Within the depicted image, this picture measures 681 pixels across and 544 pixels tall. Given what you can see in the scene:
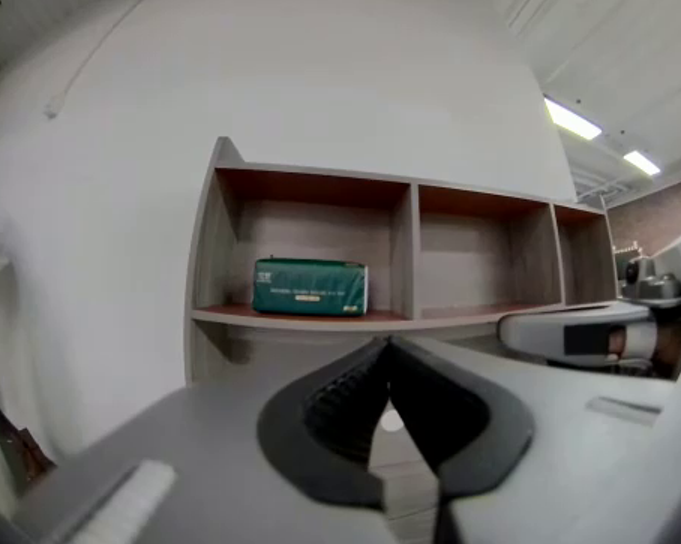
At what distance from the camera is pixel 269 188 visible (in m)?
0.37

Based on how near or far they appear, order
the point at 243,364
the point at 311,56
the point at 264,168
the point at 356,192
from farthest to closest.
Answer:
the point at 311,56, the point at 243,364, the point at 356,192, the point at 264,168

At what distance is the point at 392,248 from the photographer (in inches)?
16.30

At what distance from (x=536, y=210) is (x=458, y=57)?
64.8 centimetres

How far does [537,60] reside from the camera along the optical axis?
2.508 feet

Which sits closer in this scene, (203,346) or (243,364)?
(203,346)

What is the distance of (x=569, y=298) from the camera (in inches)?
17.24

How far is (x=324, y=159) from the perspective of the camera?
0.44 metres

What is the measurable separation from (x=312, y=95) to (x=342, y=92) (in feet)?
0.25

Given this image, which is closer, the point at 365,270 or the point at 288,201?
the point at 365,270

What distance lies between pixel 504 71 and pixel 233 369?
4.134 feet

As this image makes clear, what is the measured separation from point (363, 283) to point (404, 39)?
821 mm

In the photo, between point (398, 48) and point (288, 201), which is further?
point (398, 48)

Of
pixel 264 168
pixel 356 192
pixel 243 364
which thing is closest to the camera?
pixel 264 168

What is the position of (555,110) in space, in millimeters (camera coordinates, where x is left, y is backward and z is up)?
(-1861, -1097, 1362)

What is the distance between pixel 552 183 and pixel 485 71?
1.591 ft

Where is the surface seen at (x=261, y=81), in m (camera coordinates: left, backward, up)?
(0.224, -0.450, 0.472)

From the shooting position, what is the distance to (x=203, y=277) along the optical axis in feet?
1.03

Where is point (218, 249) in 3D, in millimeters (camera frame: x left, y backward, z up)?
(198, -353, 31)

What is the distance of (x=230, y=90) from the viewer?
1.458 feet

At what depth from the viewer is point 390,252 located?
0.43 metres

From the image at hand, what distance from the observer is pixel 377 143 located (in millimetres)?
452
